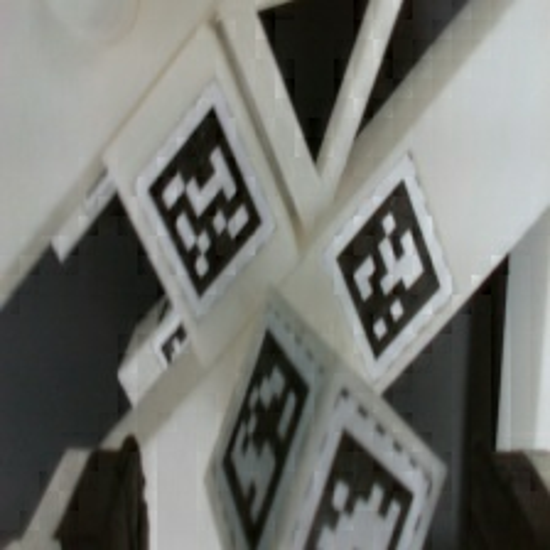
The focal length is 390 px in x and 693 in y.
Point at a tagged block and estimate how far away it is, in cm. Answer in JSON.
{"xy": [305, 455], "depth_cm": 6.7}
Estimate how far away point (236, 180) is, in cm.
9.7
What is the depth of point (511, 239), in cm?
10.2
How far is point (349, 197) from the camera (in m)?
0.101
